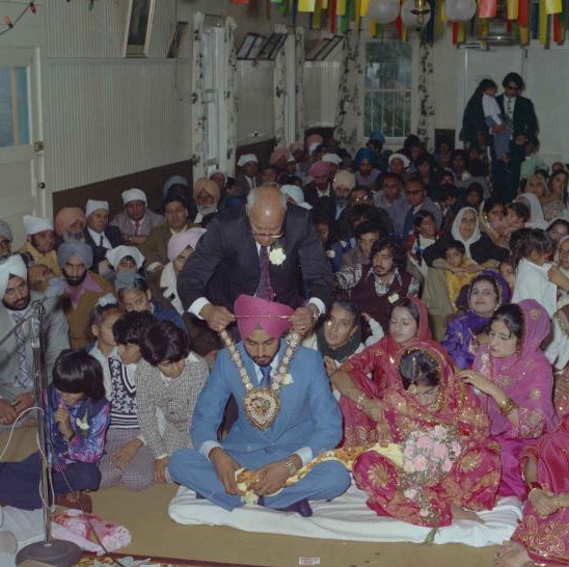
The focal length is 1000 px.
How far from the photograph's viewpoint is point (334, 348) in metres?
5.31

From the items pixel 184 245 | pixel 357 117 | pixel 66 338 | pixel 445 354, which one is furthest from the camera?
pixel 357 117

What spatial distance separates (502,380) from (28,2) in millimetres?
4520

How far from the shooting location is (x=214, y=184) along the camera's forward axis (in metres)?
8.97

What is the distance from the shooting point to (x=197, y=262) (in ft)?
16.1

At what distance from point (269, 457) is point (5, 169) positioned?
364 centimetres

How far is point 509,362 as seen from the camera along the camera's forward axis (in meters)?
4.59

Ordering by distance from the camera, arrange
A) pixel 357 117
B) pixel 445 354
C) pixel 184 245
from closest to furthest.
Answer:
pixel 445 354 < pixel 184 245 < pixel 357 117

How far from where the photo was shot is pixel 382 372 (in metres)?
5.02

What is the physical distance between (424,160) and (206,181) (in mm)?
3077

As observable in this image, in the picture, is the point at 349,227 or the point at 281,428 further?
the point at 349,227

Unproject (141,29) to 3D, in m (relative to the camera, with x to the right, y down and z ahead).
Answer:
(-1.29, -2.29, 8.96)

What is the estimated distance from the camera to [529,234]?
20.0 ft

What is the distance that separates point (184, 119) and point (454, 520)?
22.8 ft

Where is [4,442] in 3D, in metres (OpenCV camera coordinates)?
(-1.45, 0.83, 5.21)

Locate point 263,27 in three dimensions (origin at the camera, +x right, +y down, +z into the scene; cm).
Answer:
(-27, -325, 1263)

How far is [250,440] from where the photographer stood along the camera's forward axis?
4493 millimetres

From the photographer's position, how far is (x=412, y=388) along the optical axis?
425 cm

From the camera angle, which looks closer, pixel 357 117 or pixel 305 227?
pixel 305 227

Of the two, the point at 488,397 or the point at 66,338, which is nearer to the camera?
the point at 488,397

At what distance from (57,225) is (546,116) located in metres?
9.74

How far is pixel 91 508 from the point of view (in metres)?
4.40

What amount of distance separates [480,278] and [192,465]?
189cm
